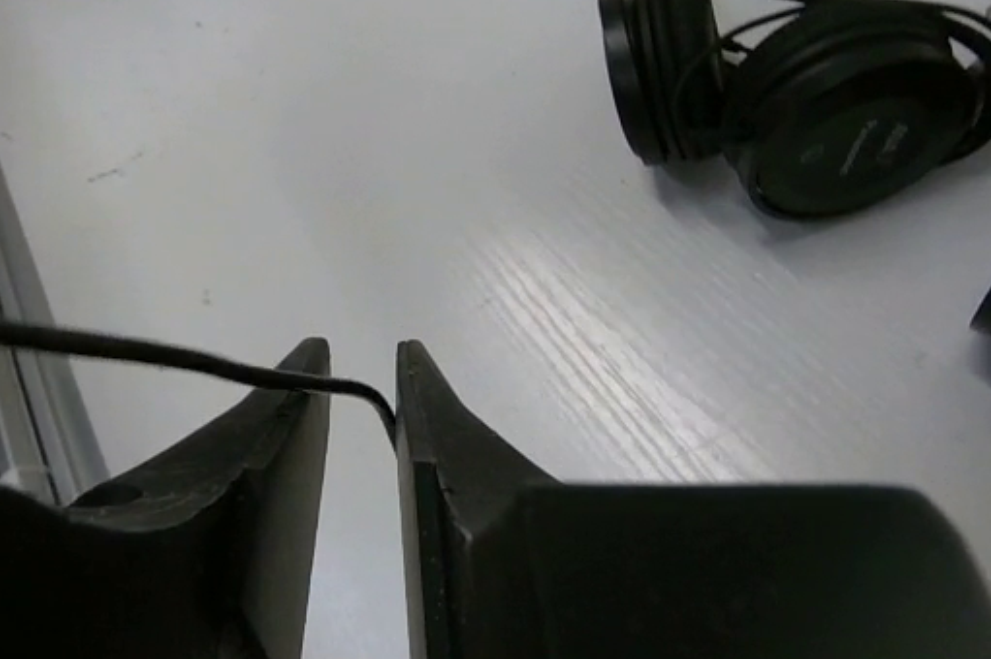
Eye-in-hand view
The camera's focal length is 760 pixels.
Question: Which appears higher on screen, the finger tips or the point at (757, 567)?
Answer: In the photo, the finger tips appear higher than the point at (757, 567).

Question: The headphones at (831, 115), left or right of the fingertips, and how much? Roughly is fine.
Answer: Measured left/right from the fingertips, the headphones at (831, 115) sits 13 centimeters to the right.

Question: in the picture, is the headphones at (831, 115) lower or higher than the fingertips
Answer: The headphones at (831, 115) is higher in the picture.

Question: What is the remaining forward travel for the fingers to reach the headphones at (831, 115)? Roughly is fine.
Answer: The forward offset of the headphones at (831, 115) from the gripper's fingertips along the gripper's pointing direction is 9 centimeters.

